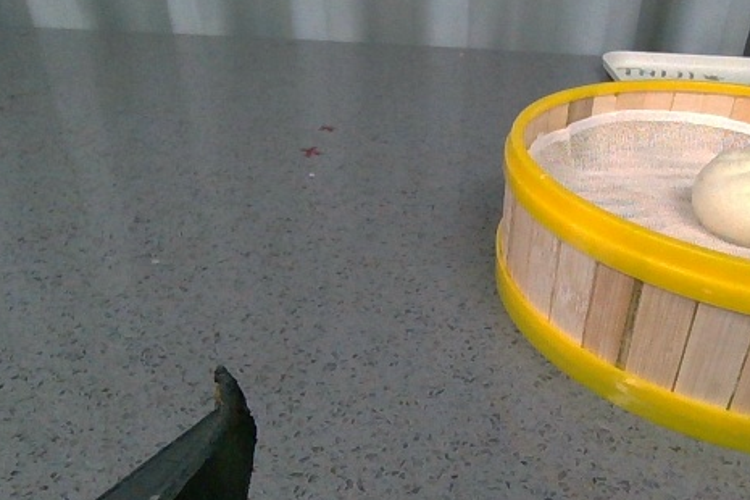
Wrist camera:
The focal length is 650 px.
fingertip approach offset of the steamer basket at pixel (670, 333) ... 9.2cm
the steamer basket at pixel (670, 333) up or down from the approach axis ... down
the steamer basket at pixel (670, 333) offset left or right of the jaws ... right: 5.9cm
